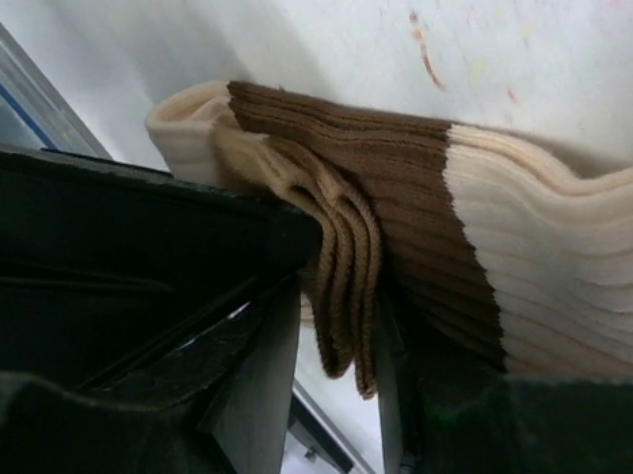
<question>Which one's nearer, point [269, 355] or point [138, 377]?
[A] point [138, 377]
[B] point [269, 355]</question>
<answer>[A] point [138, 377]</answer>
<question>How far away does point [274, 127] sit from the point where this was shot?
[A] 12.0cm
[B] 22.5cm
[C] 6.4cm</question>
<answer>[A] 12.0cm</answer>
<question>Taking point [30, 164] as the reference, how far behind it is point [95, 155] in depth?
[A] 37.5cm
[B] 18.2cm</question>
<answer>[B] 18.2cm</answer>
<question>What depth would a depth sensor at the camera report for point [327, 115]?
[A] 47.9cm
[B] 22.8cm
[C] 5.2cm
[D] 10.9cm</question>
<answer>[D] 10.9cm</answer>
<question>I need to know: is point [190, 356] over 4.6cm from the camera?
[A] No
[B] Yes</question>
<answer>[B] Yes</answer>
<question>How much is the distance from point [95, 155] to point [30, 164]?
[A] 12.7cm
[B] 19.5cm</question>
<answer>[B] 19.5cm</answer>
